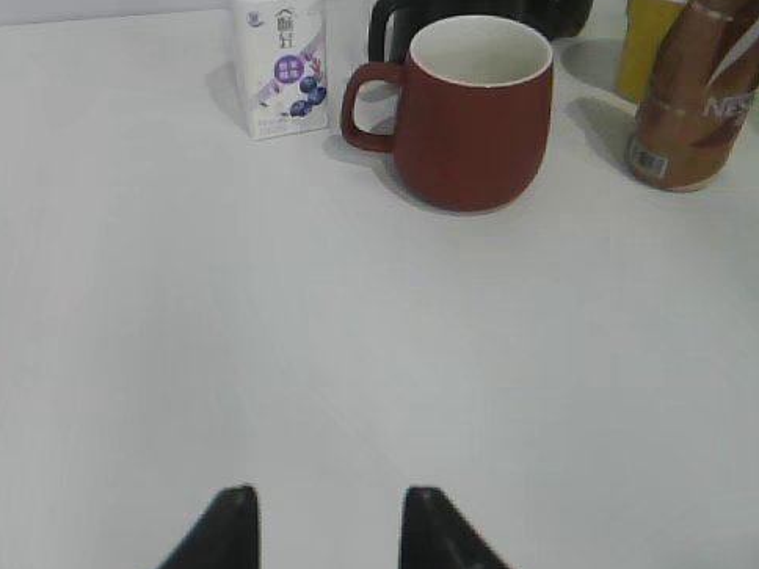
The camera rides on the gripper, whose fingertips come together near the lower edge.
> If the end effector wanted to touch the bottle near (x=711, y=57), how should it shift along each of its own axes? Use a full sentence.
From the current fingertip position, the bottle near (x=711, y=57) is reached by moving 20.5 cm to the right, 6.6 cm up and 33.5 cm forward.
